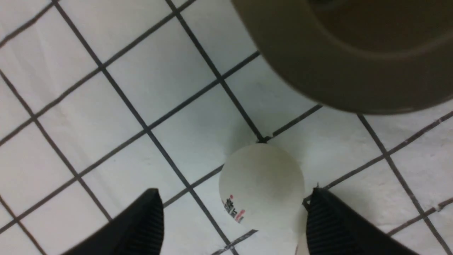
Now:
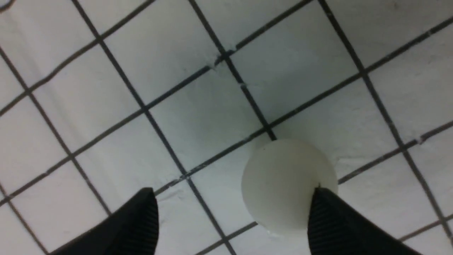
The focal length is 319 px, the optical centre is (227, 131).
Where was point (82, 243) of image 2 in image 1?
on the gripper
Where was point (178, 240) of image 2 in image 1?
out of view
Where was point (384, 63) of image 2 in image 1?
[406, 146]
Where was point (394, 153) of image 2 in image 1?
[416, 220]
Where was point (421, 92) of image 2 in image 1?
[437, 169]
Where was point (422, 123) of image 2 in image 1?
[439, 194]
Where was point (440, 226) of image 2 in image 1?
out of view
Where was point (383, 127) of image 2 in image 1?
[406, 198]
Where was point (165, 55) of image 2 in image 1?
[212, 139]
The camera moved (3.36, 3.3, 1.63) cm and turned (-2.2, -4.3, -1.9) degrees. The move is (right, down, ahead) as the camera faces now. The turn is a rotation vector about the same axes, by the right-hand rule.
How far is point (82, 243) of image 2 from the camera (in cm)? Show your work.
In image 1: it moves with the camera, so can't triangulate
Estimated depth ≈ 7.9 cm
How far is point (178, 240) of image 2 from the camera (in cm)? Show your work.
In image 1: out of view, so can't triangulate
Estimated depth ≈ 16.9 cm
